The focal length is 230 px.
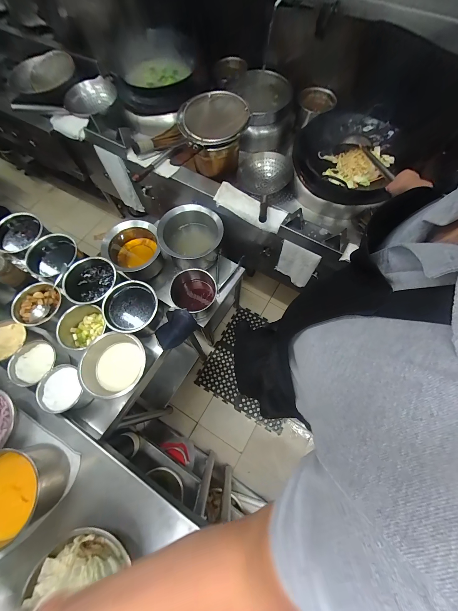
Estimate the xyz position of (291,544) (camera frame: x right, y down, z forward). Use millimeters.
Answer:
(49, 187, 182)

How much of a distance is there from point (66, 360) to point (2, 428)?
0.197m

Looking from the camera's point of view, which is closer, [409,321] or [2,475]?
[409,321]

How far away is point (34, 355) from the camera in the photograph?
0.640 m

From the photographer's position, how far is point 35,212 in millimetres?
1787

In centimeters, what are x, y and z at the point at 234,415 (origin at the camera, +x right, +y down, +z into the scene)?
(3.3, 64.8, 138.0)

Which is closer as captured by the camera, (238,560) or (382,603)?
(382,603)

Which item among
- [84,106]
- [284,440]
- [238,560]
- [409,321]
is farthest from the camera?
[284,440]

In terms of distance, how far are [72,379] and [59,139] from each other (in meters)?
1.176

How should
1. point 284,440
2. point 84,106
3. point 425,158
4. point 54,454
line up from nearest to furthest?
point 54,454, point 425,158, point 84,106, point 284,440

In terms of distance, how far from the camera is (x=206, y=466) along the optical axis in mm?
1137

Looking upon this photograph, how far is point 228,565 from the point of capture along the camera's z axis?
276mm

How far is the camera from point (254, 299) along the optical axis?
1629mm

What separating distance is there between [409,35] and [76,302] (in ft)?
4.445

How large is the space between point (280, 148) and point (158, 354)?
43.40 inches

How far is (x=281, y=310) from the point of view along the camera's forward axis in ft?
5.424

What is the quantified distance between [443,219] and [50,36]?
1662 millimetres

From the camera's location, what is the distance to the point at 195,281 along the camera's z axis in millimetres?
1067

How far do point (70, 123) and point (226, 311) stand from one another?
117.5 centimetres

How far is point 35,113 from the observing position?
979mm

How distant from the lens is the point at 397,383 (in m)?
0.148

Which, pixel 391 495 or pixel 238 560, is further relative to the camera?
pixel 238 560

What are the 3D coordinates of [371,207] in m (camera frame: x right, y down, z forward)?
(0.552, -0.380, 0.905)
